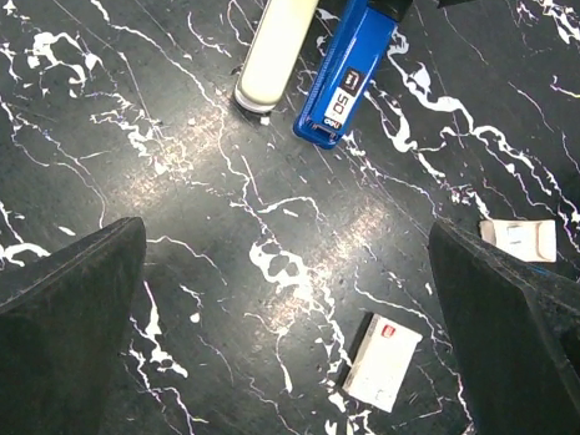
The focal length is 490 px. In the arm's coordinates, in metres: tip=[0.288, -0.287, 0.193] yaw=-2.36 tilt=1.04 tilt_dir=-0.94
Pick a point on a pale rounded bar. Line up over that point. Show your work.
Pale rounded bar: at (286, 19)
Where the gripper would land: (221, 239)
Gap right in the image ~ 0.029 m
Gap up in the image ~ 0.132 m
Image right, in the arm's axes = (cos(yaw), sin(yaw)) = (cos(-2.36), sin(-2.36)) = (-0.710, -0.704)
Image up, in the arm's axes = (-sin(yaw), cos(yaw)) = (0.704, -0.710)
Move = gap right * image right + gap up * image up = 0.029 * (-0.710, -0.704) + 0.132 * (0.704, -0.710) = (0.072, -0.114) m
Target = tip + move = (0.288, -0.287) + (0.072, -0.114) = (0.360, -0.401) m
Distance to move = sqrt(0.072**2 + (-0.114)**2) = 0.135 m
Lined up before the move (within 0.02 m)? 0.135 >= 0.02, so no
